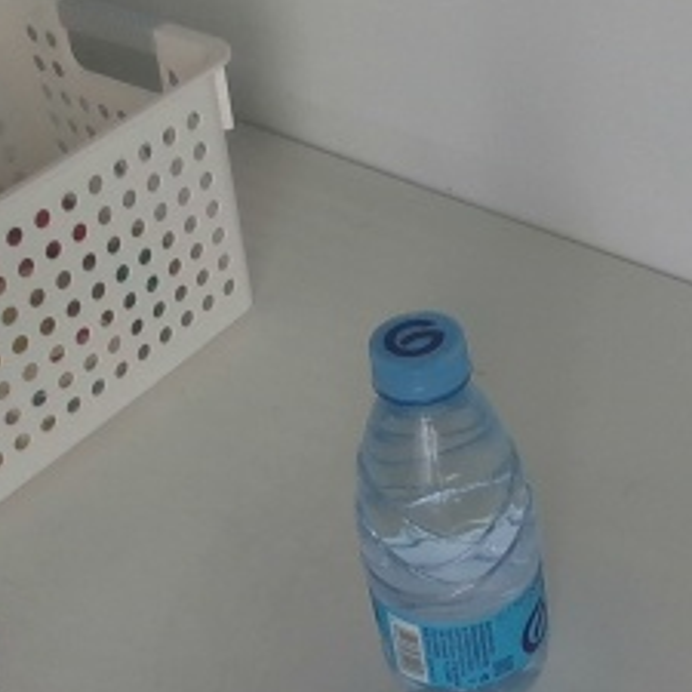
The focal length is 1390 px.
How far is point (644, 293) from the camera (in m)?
0.713
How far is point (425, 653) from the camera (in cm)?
49.2
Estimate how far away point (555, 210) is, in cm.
75.0
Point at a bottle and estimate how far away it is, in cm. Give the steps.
Pixel: (450, 545)
Opposite edges: (362, 532), (530, 494)
Apparent size = √((530 − 362)² + (532 − 494)²) = 172 px
Real size ≈ 5.8 cm
Distance from the camera = focal length × real size / apparent size = 1390 × 5.8 / 172 = 46.9 cm
